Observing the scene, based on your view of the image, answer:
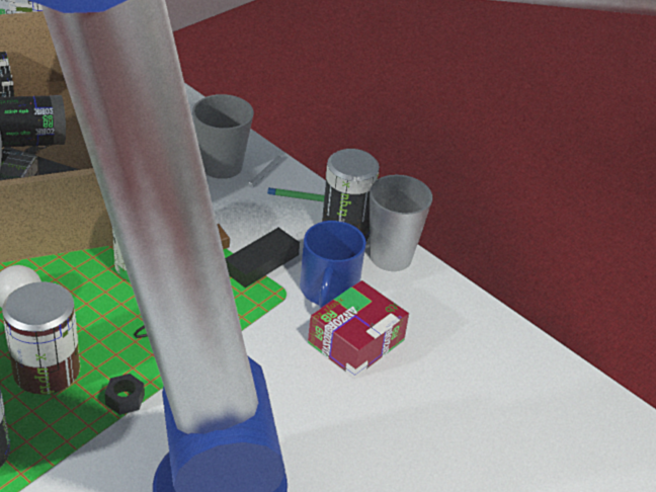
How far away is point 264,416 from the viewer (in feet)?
3.366

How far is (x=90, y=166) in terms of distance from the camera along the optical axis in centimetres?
152.2

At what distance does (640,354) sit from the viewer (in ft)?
8.039

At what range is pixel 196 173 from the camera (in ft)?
2.668

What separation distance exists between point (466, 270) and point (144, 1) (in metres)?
1.980

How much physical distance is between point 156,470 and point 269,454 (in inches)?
6.80

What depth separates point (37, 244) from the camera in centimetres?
136.8

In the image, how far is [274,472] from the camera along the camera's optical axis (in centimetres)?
102.1

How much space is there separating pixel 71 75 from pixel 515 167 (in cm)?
232.0

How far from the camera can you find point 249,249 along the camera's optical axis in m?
1.389

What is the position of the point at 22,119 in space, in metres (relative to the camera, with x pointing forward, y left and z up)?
(1.378, 0.386, 0.159)

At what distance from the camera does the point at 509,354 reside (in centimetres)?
132.1

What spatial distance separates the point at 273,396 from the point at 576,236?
1.668m

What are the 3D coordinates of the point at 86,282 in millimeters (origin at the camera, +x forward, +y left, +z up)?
(1354, 299, -46)

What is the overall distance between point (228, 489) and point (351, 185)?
47.6cm

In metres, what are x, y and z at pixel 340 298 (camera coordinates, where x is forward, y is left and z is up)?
(1.302, -0.015, -0.062)

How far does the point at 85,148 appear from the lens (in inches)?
61.12
